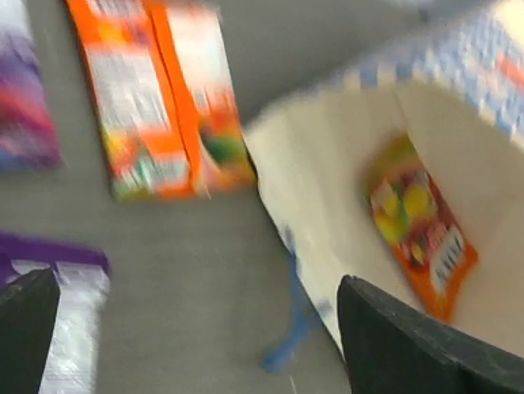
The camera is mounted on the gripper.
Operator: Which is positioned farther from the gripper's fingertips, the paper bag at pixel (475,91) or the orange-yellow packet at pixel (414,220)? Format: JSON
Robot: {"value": "orange-yellow packet"}
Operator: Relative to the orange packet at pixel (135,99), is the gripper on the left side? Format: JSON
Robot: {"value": false}
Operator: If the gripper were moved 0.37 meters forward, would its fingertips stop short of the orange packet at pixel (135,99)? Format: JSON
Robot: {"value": false}
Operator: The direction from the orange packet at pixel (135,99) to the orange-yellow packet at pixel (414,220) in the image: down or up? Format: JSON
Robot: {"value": "down"}
